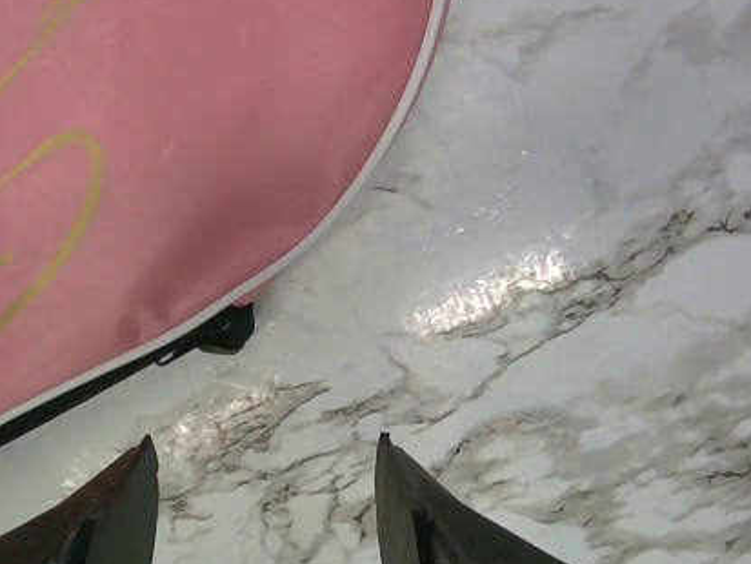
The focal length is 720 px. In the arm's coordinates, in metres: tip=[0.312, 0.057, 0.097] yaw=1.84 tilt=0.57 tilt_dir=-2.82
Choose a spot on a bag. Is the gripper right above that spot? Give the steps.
Bag: pixel (11, 159)
Going straight down, the gripper lands at: (282, 355)
Gap right in the image ≈ -0.067 m
Gap up in the image ≈ 0.061 m
Image right, in the arm's axes = (cos(yaw), sin(yaw)) = (cos(1.84), sin(1.84)) = (-0.266, 0.964)
Image up, in the arm's axes = (-sin(yaw), cos(yaw)) = (-0.964, -0.266)
Move = gap right * image right + gap up * image up = -0.067 * (-0.266, 0.964) + 0.061 * (-0.964, -0.266) = (-0.041, -0.081) m
Target = tip + move = (0.312, 0.057) + (-0.041, -0.081) = (0.271, -0.024) m
Distance to move = sqrt((-0.041)^2 + (-0.081)^2) = 0.091 m
Lined up (within 0.02 m)? 0.091 >= 0.02, so no
